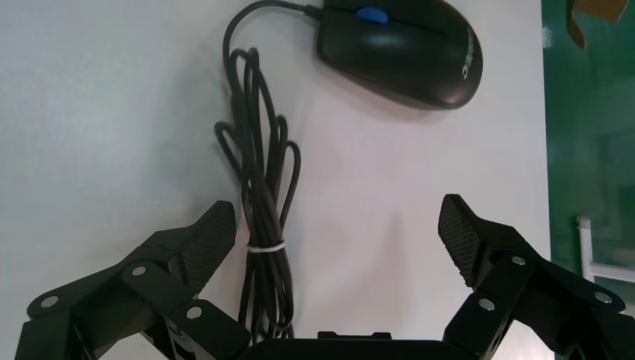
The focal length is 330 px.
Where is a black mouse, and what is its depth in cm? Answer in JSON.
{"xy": [402, 43], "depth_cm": 18.5}
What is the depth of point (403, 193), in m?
0.212
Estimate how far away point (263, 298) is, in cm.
16.5
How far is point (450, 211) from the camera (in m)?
0.141
